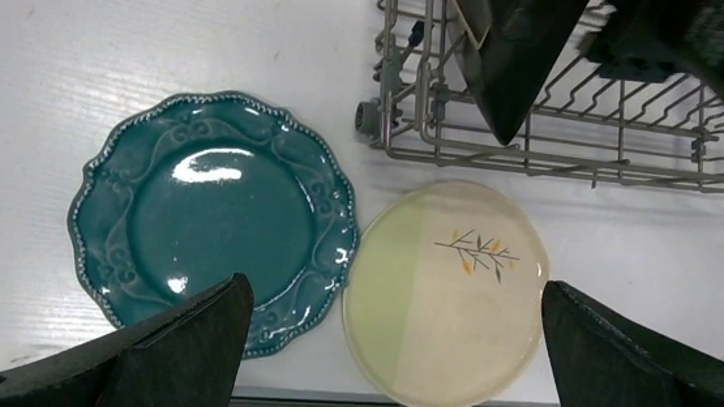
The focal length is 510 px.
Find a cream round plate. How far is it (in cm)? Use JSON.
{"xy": [441, 312], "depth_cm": 47.1}
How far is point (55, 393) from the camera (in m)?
0.070
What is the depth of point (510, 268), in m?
0.495
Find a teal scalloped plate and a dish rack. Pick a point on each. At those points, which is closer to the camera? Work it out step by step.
Teal scalloped plate: at (206, 188), depth: about 39.3 cm
Dish rack: at (592, 129), depth: about 53.1 cm
Depths: 39.3 < 53.1
Closer to the camera: teal scalloped plate
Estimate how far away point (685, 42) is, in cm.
18.4
